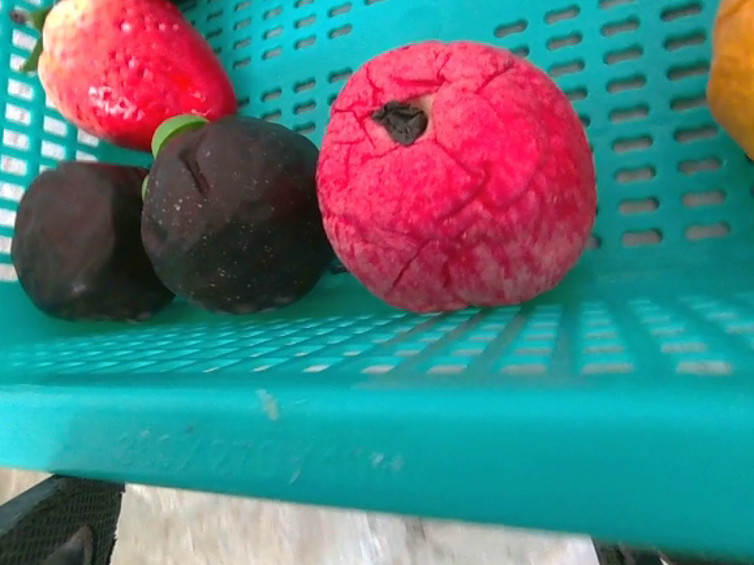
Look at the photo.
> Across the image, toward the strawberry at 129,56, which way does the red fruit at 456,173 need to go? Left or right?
left
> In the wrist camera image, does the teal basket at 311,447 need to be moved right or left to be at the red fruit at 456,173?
right
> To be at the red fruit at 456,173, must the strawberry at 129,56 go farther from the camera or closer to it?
closer
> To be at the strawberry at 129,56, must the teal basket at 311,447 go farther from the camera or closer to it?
farther
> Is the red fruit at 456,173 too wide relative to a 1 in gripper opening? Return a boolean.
true
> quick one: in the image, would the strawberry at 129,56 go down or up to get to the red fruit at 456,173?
down
